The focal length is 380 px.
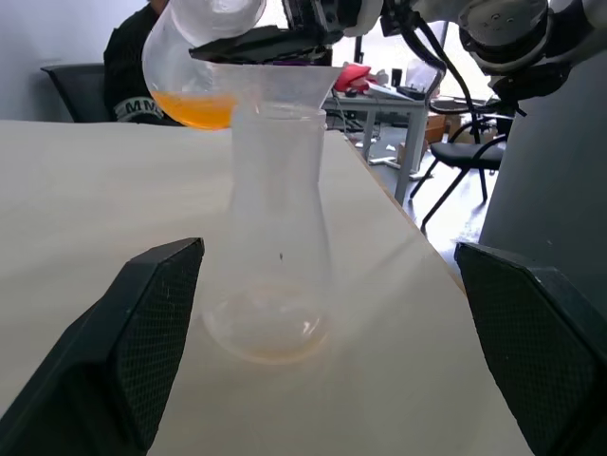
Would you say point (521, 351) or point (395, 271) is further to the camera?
point (395, 271)

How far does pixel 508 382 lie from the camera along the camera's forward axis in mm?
76

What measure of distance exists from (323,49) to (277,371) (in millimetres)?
190

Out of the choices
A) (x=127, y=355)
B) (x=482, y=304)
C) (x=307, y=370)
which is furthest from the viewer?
(x=307, y=370)

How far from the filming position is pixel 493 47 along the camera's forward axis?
31.1 cm

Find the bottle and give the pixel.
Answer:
[275, 237]

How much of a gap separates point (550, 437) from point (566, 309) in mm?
23

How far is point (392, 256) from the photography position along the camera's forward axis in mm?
341

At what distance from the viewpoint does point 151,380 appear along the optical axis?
0.221 ft

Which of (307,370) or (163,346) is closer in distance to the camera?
(163,346)

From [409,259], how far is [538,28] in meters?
0.22

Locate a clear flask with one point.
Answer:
(169, 71)

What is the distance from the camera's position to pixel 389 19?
0.27 meters

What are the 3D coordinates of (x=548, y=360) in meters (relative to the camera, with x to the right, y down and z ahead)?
(0.044, 0.023, 0.065)

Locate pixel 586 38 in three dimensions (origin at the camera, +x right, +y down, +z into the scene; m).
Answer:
(0.245, -0.163, 0.314)

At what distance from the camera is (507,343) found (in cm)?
7.6

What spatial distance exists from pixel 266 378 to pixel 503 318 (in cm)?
14.9

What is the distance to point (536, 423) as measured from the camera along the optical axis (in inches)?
2.68

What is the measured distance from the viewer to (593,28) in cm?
30.9

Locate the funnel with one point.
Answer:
(275,80)

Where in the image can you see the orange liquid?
[195, 106]
